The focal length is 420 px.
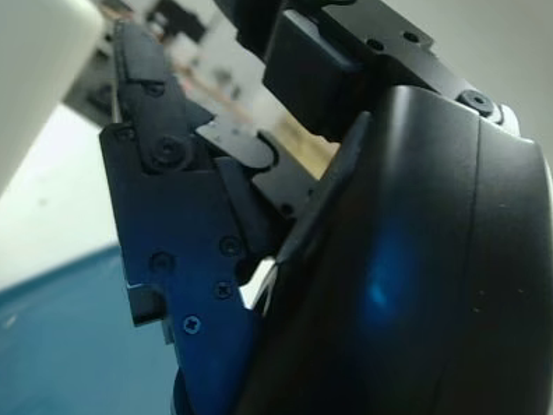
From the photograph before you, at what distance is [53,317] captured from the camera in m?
0.208

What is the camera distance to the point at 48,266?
0.246 m

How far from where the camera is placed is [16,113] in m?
0.153

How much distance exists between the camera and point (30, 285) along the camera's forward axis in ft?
0.705

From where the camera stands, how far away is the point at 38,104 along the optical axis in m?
0.157

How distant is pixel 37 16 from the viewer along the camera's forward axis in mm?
138

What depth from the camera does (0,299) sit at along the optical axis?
0.633ft

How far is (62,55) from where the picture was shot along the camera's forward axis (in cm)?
15.1

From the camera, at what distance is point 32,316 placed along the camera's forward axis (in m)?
0.200
